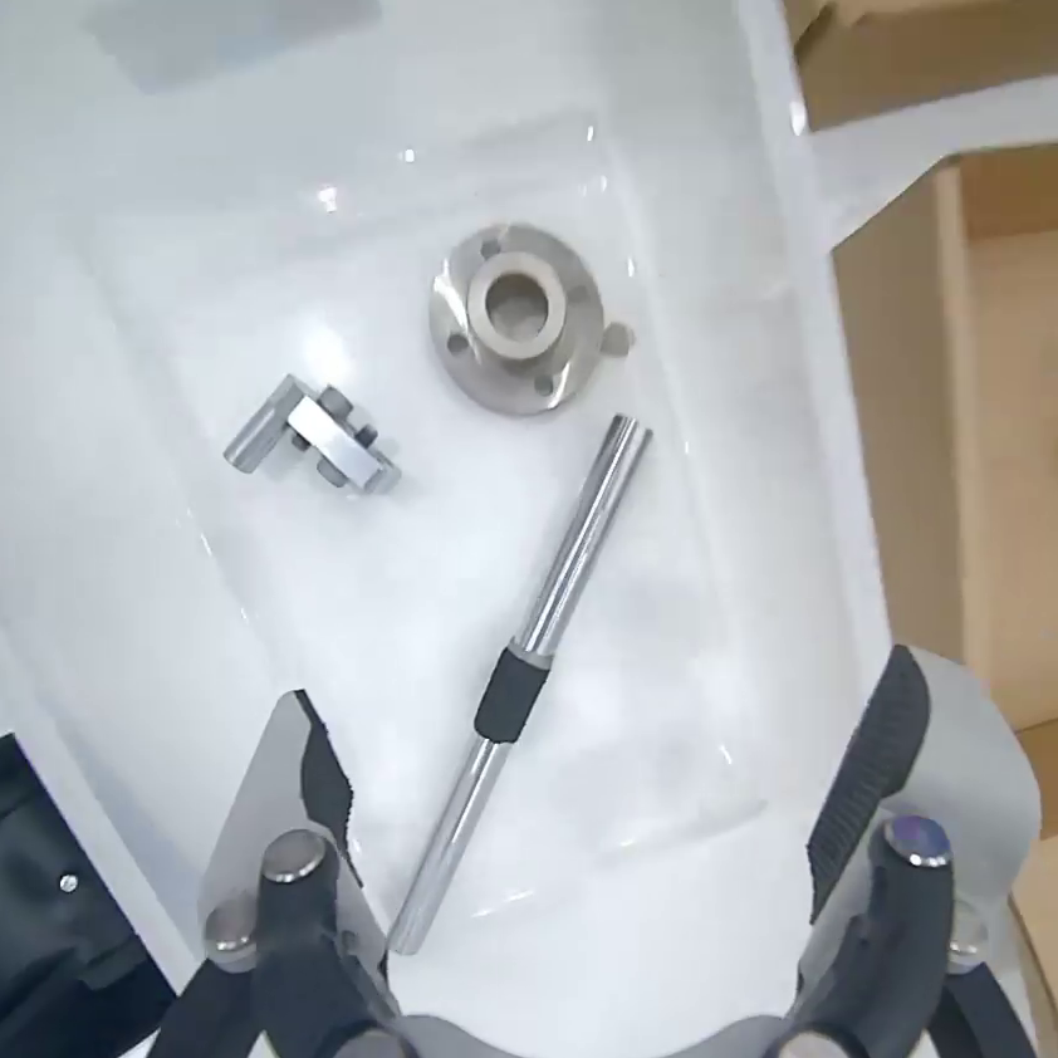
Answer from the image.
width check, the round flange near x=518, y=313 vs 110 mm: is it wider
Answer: no
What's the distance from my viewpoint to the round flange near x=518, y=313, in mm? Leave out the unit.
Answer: 197
